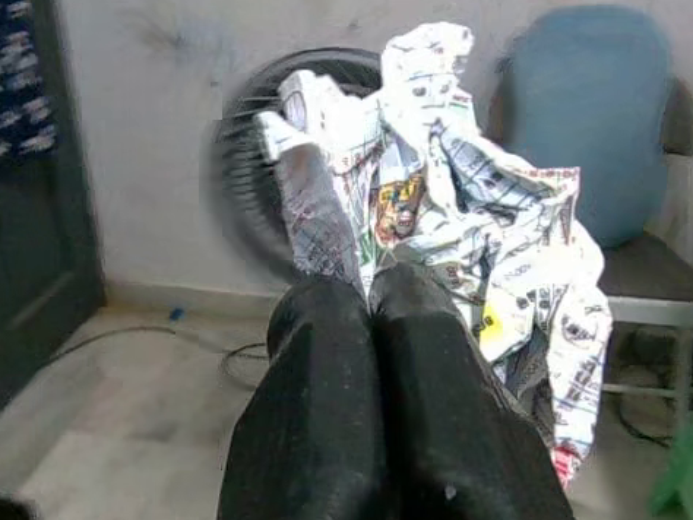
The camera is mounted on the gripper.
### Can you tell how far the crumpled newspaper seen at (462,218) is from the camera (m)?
0.121 metres

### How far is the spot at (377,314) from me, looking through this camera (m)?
0.087 metres

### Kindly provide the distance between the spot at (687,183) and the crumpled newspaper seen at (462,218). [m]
1.202 metres

